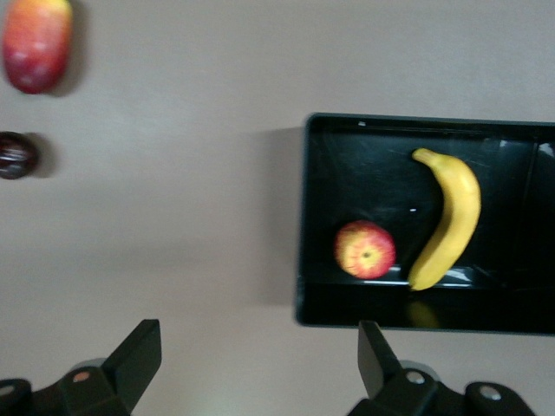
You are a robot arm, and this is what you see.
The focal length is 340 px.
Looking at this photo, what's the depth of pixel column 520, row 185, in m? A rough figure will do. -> 0.45 meters.
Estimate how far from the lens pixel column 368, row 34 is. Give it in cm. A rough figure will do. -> 41 centimeters.
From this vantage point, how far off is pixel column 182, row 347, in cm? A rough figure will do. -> 52 centimeters.
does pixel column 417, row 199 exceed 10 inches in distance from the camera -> Yes.
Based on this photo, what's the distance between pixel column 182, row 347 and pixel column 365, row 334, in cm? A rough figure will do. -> 45 centimeters.
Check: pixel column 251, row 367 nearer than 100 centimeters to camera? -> Yes.
